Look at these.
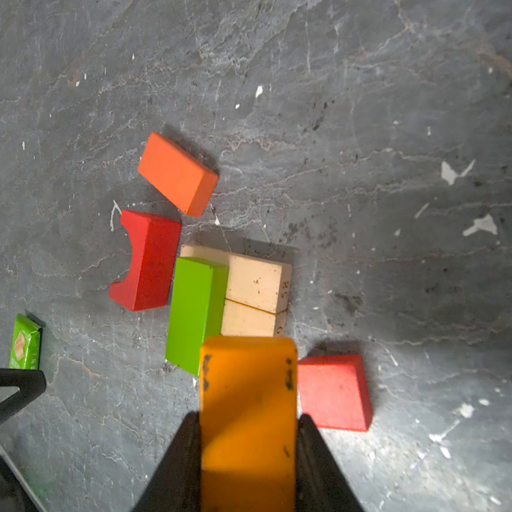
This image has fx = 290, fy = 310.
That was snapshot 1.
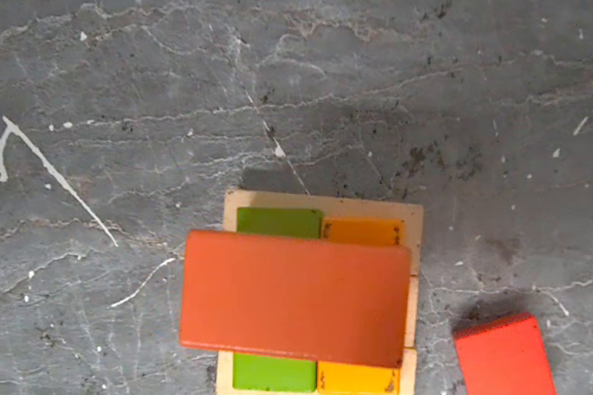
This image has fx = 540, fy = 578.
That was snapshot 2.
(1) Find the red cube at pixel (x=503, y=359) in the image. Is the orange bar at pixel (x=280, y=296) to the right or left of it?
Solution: left
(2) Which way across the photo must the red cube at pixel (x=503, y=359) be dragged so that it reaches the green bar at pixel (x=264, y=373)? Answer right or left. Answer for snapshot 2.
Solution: left
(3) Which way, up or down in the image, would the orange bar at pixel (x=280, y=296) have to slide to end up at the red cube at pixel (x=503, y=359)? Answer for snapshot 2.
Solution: down
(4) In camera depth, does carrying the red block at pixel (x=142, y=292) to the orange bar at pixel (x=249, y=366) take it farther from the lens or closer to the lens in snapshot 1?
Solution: closer
